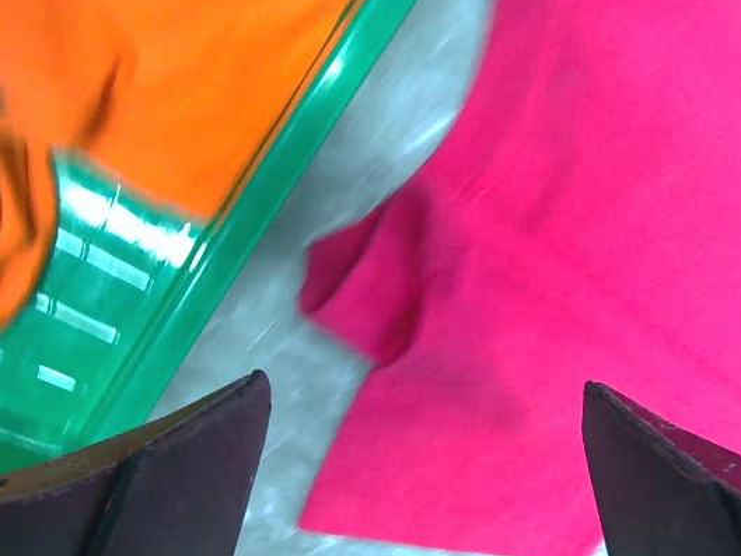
If the robot grabbed at the view's centre and missed the green plastic bin near (135,280), on which side of the green plastic bin near (135,280) did that attempt land, right or left? Right.
Where would you grab the green plastic bin near (135,280), its left or right side, to pull it in toward the middle of the image? Right.
Suppose the lens faces south horizontally: is the cloth near (649,213) more to the west or east of the image centre? West.
